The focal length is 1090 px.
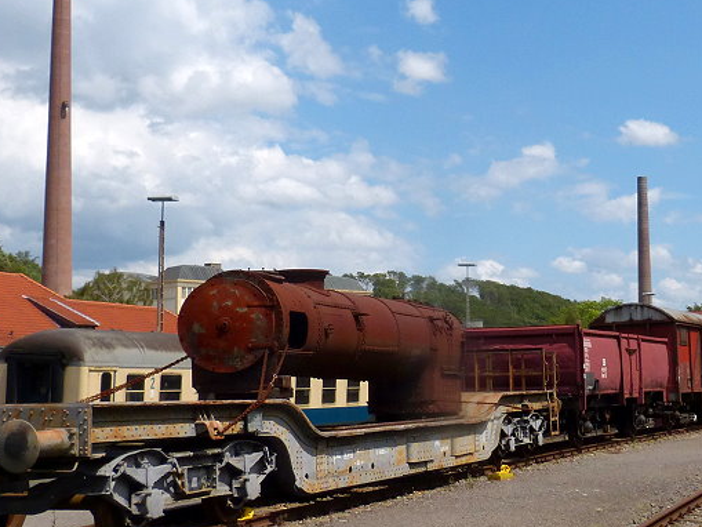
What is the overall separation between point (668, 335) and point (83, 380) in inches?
556

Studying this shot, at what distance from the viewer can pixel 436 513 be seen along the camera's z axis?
13.2 meters

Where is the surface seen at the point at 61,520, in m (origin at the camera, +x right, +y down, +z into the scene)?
(-3.68, 3.31, 14.50)

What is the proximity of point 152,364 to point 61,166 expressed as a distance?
76.5ft

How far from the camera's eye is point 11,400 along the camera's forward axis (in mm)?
22147

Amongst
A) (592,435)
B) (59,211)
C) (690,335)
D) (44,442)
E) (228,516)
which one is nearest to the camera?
(44,442)

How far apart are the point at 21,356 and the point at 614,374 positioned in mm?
11895

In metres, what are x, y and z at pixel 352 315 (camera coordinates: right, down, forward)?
(0.04, 0.66, 13.89)

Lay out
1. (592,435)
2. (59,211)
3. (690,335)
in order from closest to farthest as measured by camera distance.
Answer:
1. (592,435)
2. (690,335)
3. (59,211)

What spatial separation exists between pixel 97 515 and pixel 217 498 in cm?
172

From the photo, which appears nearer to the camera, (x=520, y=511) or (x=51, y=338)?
(x=520, y=511)

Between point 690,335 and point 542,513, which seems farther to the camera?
point 690,335

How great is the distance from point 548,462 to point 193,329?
8753 millimetres

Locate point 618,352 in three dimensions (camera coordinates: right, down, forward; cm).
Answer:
(587, 196, 2339)

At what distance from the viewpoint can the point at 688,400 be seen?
2812 centimetres

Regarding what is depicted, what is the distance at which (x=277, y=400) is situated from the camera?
40.2 ft

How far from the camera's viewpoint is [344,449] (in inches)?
530

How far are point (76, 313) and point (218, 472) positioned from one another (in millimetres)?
33962

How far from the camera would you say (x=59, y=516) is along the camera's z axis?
14928 mm

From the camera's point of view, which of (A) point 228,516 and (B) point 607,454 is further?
(B) point 607,454

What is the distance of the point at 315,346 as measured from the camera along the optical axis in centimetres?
1290

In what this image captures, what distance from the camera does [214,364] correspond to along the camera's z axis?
12.8 metres

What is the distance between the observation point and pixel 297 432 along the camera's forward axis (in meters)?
12.7
